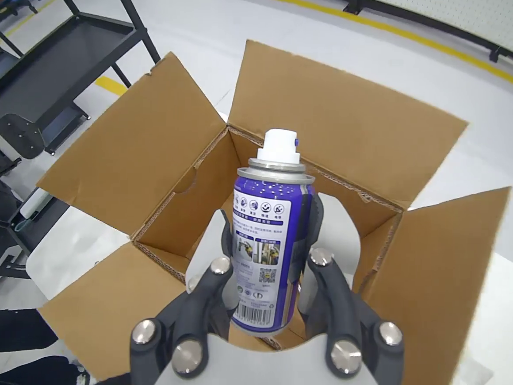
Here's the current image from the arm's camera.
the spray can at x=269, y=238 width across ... 36 millimetres
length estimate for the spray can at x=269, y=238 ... 110 millimetres
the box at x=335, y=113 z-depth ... 277 millimetres
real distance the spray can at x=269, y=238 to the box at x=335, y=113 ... 236 millimetres
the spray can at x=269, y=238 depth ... 99 millimetres
